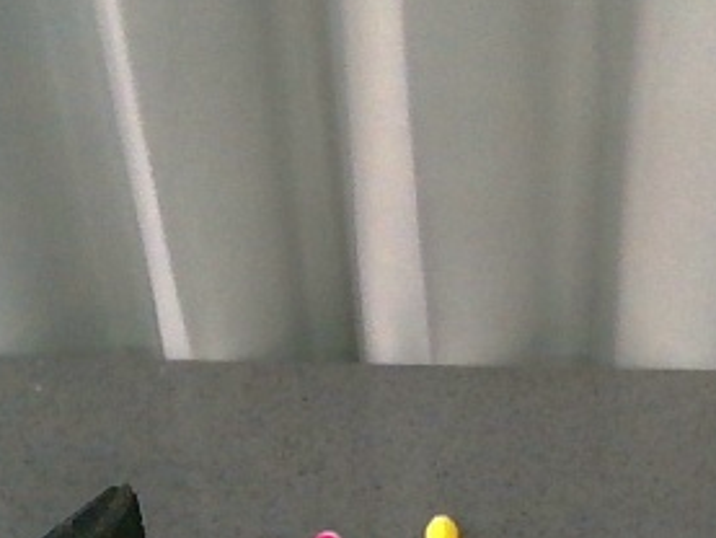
<question>what's the real distance point [699, 285] to point [538, 218]
A. 0.060 m
B. 0.106 m</question>
<answer>B.</answer>
<question>Point [156, 531] vs point [378, 311]: is the first one nearer the camera?
A. No
B. Yes</question>
<answer>B.</answer>
<question>Estimate the distance between the camera and point [252, 534].
A. 1.880 m
B. 0.994 m
C. 0.526 m</question>
<answer>C.</answer>
<question>In this image, is point [699, 177] over 0.3 m away from the camera?
A. Yes
B. No</question>
<answer>A.</answer>
<question>distance between point [156, 531] and point [699, 177]?
A. 0.349 m
B. 0.217 m</question>
<answer>A.</answer>
